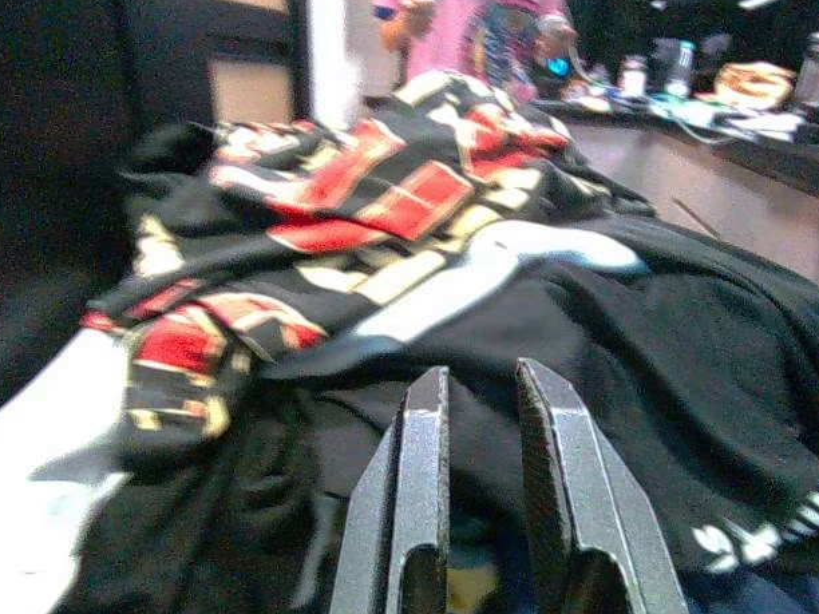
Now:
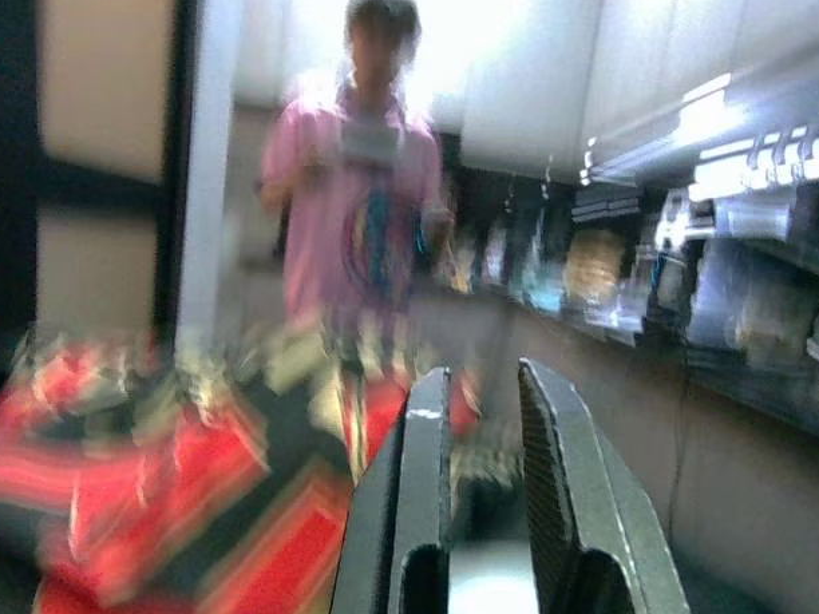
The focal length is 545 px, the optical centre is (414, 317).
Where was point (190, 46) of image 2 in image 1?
out of view
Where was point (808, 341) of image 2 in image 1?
out of view
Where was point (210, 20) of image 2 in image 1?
out of view
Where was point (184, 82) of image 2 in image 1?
out of view
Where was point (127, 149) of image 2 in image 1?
out of view
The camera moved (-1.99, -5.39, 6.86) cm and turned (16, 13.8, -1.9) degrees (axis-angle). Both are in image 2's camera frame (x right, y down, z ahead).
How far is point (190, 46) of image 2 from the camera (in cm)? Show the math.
Same point in image 1: out of view, so can't triangulate
Estimated depth ≈ 93.7 cm
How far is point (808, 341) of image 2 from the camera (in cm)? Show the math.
Same point in image 1: out of view, so can't triangulate
Estimated depth ≈ 117.4 cm
